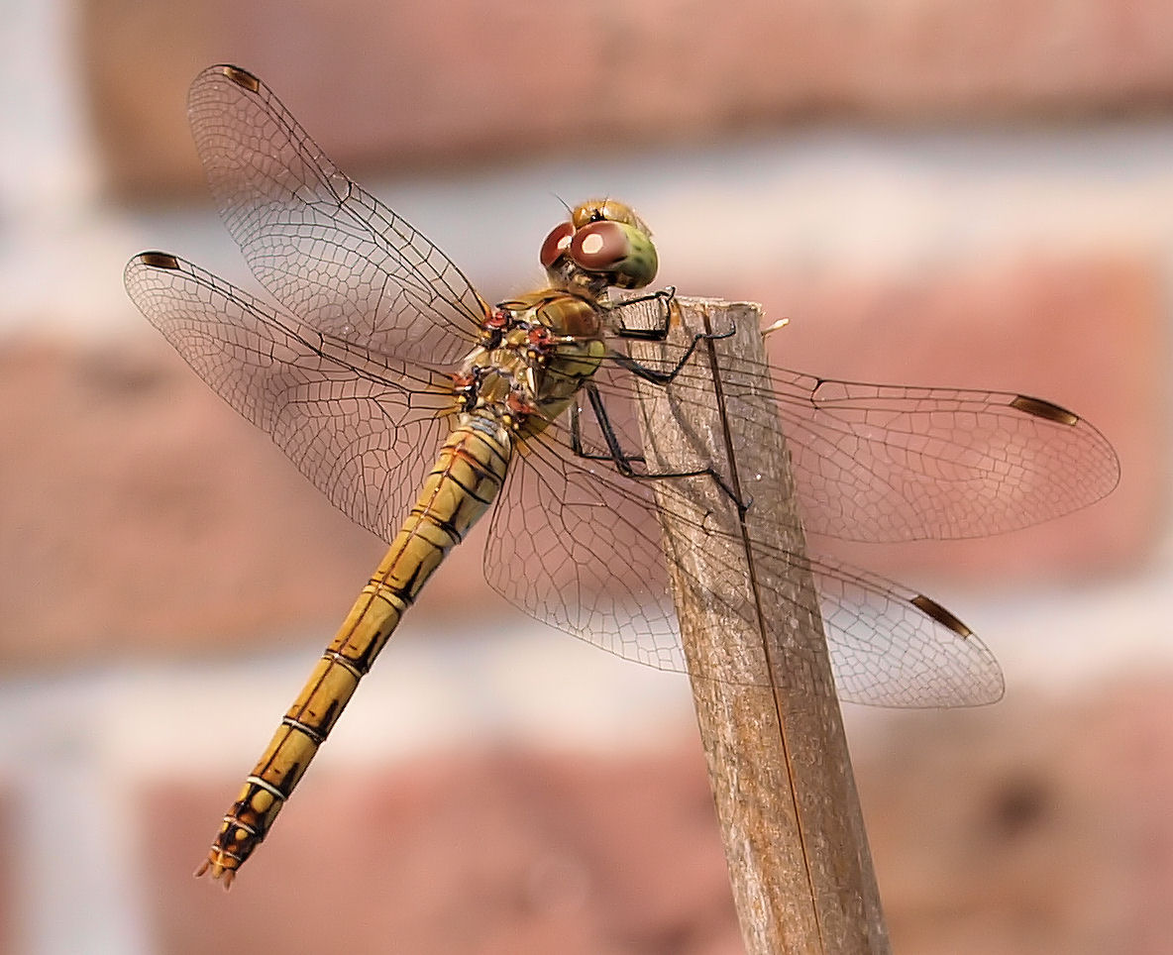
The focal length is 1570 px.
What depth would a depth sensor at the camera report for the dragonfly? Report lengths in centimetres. 8.1 cm
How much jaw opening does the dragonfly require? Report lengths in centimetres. 5.1 cm
